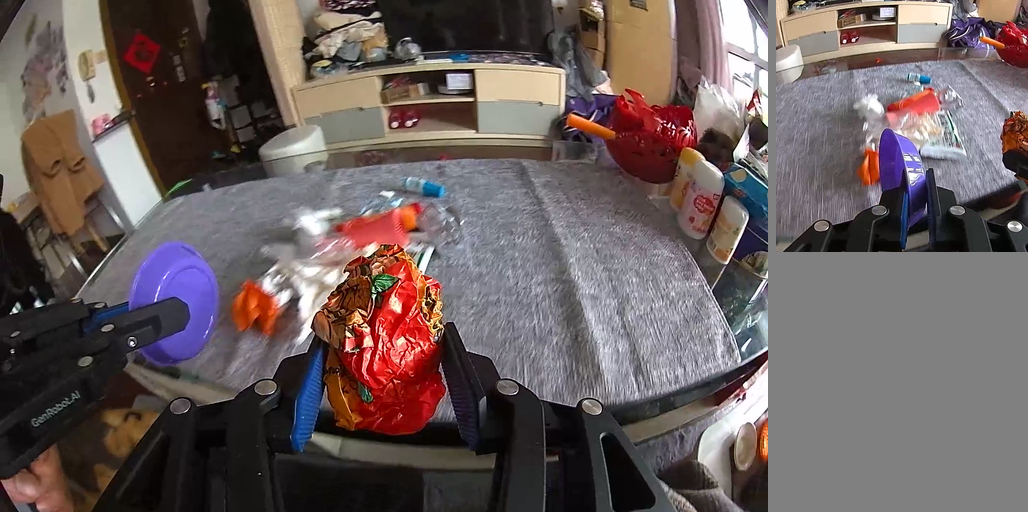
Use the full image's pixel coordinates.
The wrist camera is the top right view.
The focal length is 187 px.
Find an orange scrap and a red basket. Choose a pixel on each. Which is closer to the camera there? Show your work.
Orange scrap: pixel (868, 167), depth ≈ 21.7 cm
Red basket: pixel (1021, 45), depth ≈ 50.0 cm
Depths: 21.7 < 50.0
Closer: orange scrap
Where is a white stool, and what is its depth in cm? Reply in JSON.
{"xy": [782, 63], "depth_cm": 91.5}
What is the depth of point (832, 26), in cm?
124.8
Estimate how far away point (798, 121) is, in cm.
31.0
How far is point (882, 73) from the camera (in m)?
0.46
